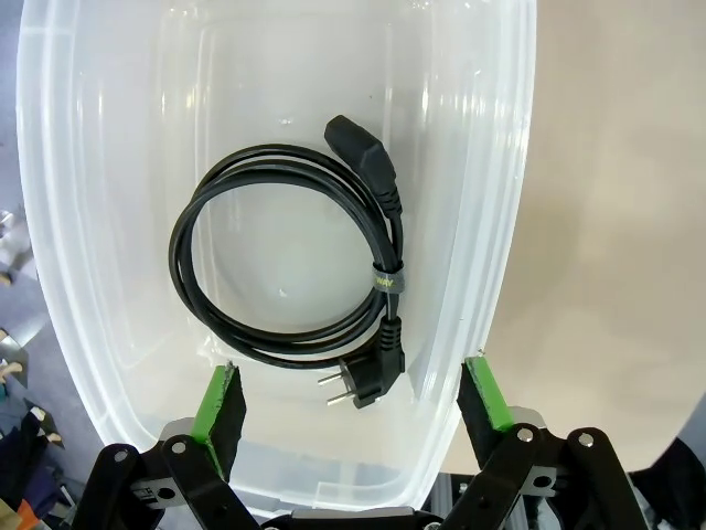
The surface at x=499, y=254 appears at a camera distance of 5.5in.
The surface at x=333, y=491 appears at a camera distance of 9.2in.
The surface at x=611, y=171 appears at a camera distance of 8.7in.
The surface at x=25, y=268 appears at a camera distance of 58.1in.
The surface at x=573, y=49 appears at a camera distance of 7.6in.
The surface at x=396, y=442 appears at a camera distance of 13.3in.
